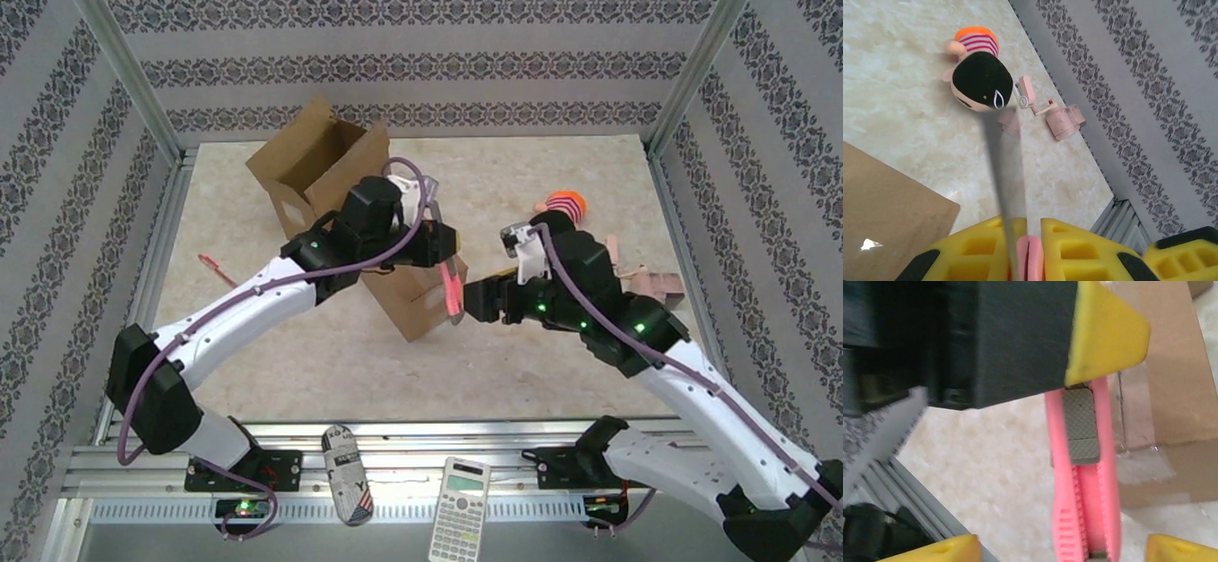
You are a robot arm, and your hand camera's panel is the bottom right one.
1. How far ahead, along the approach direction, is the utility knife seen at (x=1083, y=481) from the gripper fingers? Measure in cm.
Something like 4.6 cm.
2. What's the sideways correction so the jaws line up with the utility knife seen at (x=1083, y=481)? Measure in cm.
1.0 cm to the right or so.
